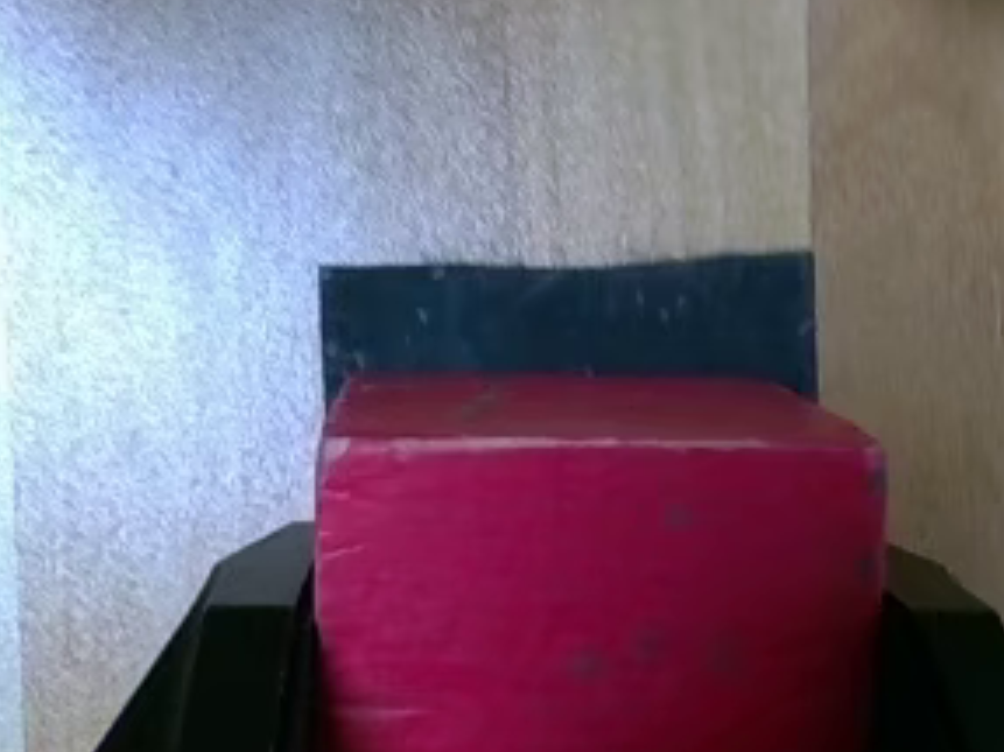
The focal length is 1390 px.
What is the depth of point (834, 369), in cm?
13.9
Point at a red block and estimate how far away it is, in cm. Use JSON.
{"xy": [592, 701], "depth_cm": 10.1}
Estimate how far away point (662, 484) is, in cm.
9.8
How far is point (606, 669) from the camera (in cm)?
10.1
